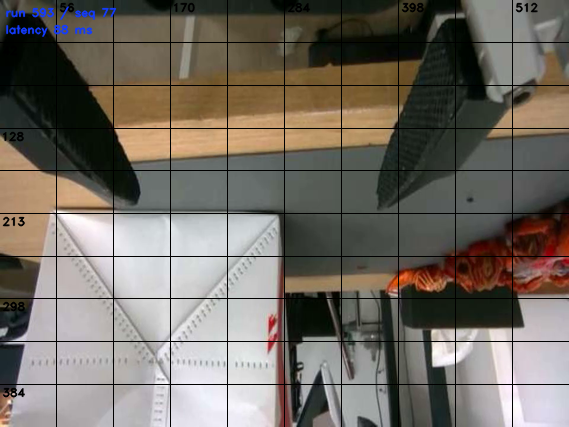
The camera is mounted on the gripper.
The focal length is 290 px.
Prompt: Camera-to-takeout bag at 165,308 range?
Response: About 23.3cm.

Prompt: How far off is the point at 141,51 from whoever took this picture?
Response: About 119.6cm.

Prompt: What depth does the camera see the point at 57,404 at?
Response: About 20.8cm.

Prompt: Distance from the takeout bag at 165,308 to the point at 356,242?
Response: About 22.3cm.

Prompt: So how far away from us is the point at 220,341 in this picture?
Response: About 23.0cm.

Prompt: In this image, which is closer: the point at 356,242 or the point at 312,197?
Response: The point at 312,197.

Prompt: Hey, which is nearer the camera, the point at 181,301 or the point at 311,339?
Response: The point at 181,301.

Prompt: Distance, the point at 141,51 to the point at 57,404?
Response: About 124.0cm.

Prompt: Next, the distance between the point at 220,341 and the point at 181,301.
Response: About 4.1cm.

